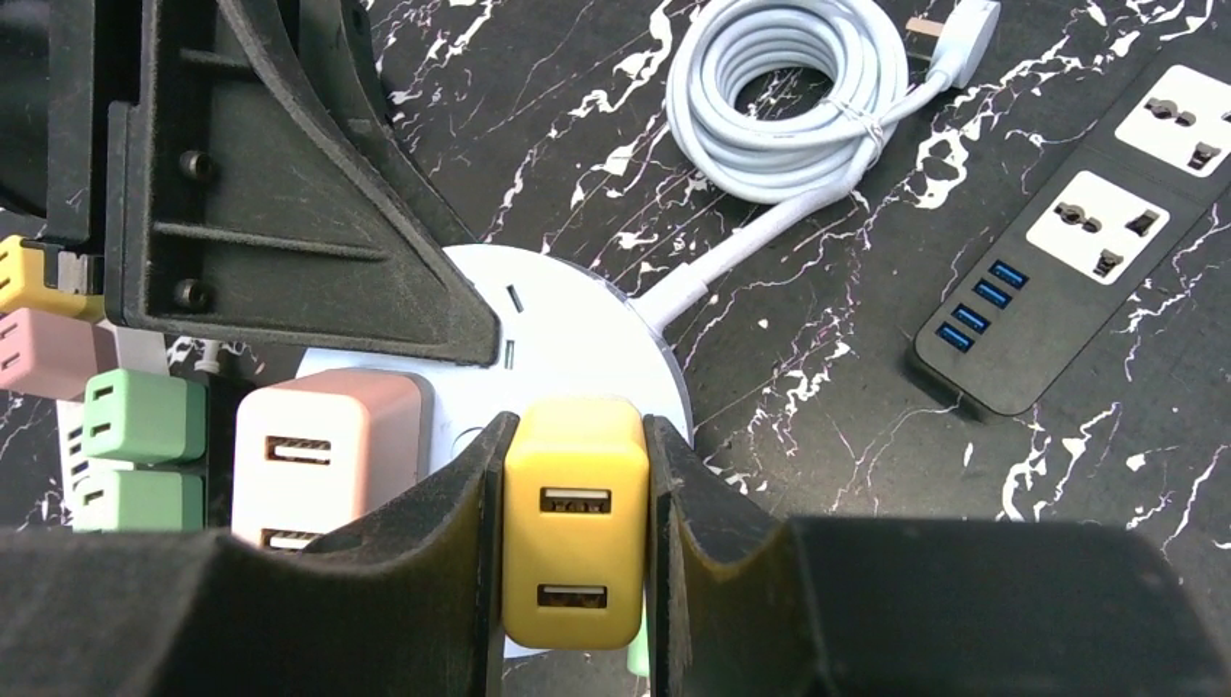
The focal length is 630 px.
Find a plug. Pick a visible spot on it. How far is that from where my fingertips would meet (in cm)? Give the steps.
Where the fingertips would meet: pixel (583, 429), depth ≈ 14.9 cm
Plug: pixel (575, 545), depth ≈ 11.0 cm
Forward = object depth − fingertip depth = 11.0 − 14.9 = -3.9 cm
Right of the fingertips ≈ 0.1 cm
Down from the fingertips ≈ 1.6 cm
Total distance = √(forward² + right² + down²) = √((-3.9)² + 0.1² + 1.6²) = 4.2 cm
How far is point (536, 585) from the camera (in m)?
0.110
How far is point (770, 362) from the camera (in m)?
0.293
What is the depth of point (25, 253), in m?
0.341
